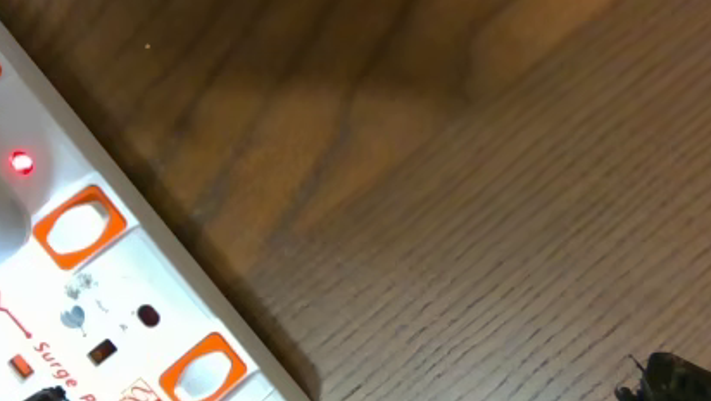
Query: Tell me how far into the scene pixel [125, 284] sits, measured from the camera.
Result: Approximately 154mm
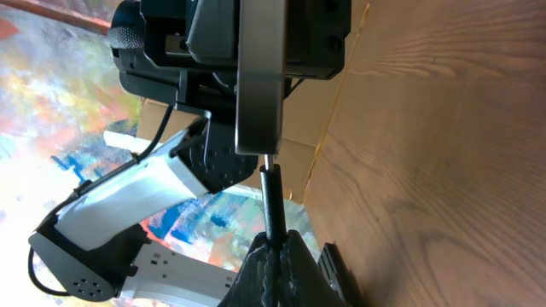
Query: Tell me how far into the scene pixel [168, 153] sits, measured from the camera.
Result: Approximately 260mm
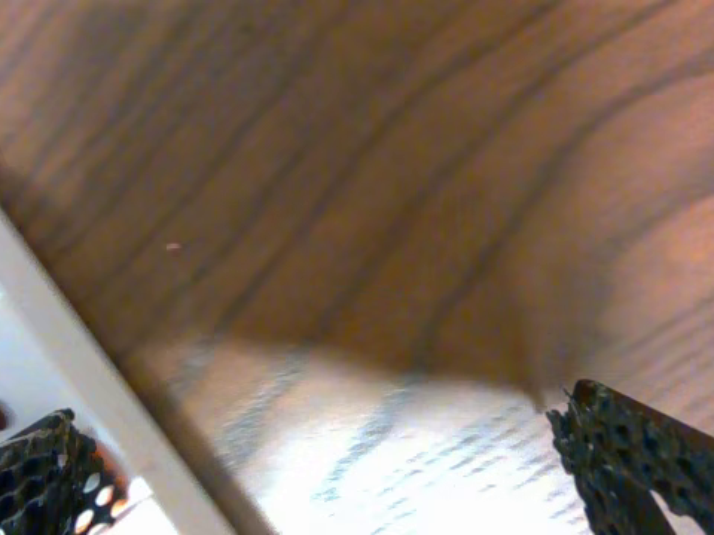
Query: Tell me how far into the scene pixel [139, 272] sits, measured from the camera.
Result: Approximately 111mm
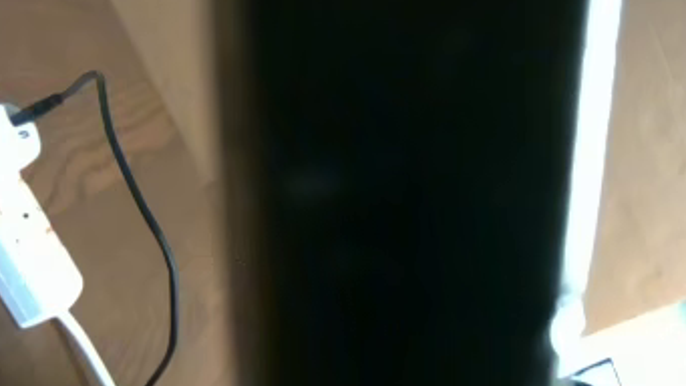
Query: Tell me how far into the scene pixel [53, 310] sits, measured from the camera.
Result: Approximately 470mm
